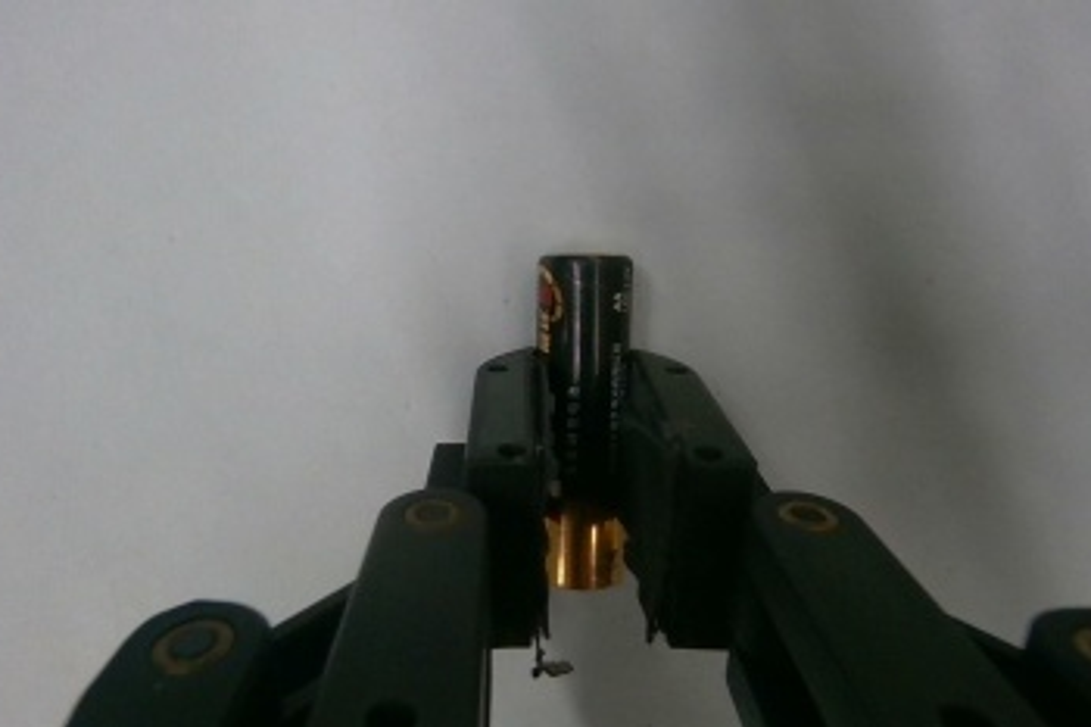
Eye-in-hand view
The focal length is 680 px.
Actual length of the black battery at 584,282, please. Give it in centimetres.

3.2

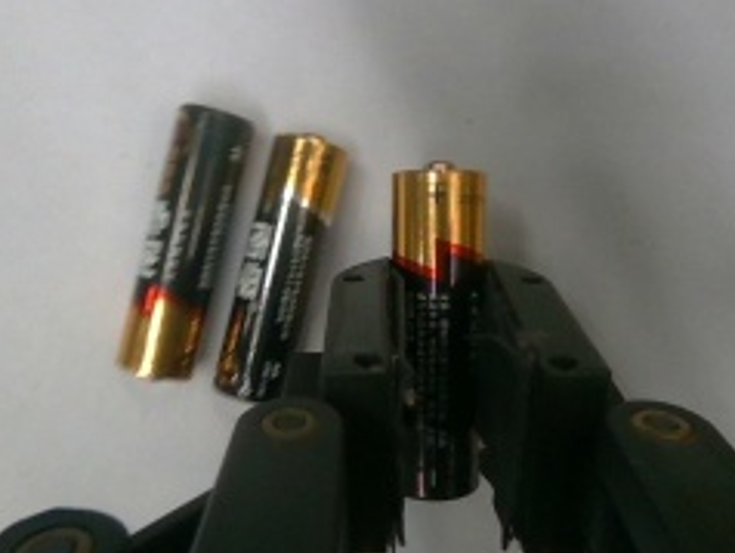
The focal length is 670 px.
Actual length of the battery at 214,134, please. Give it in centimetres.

4.9

